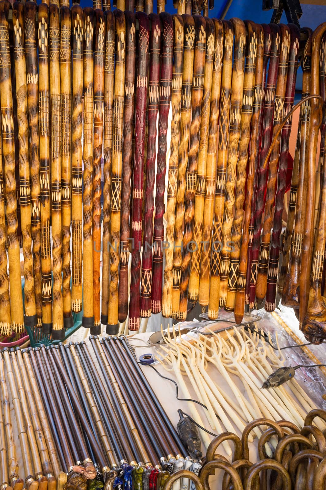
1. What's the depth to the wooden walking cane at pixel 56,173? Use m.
~1.27 m
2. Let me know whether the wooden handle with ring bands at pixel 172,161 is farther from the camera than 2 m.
no
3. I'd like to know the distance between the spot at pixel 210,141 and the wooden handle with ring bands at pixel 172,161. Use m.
~0.12 m
